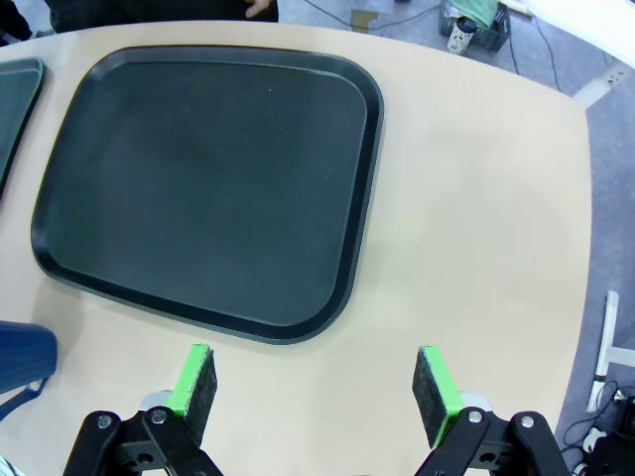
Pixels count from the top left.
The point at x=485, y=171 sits 0.310m from the camera.
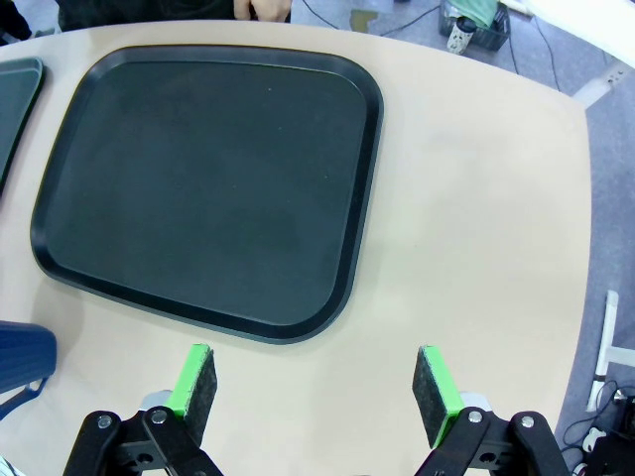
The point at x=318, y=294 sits 0.296m from the camera.
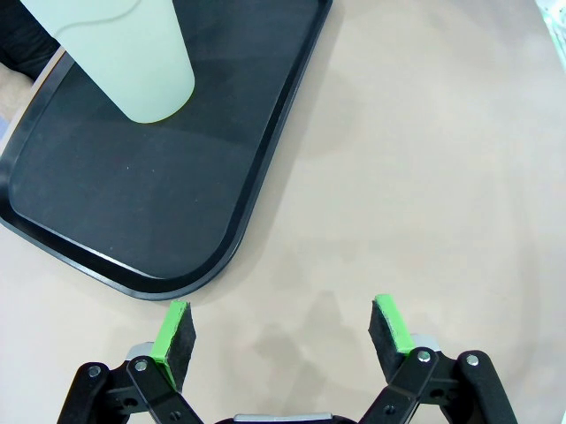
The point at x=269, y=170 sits 0.215m from the camera.
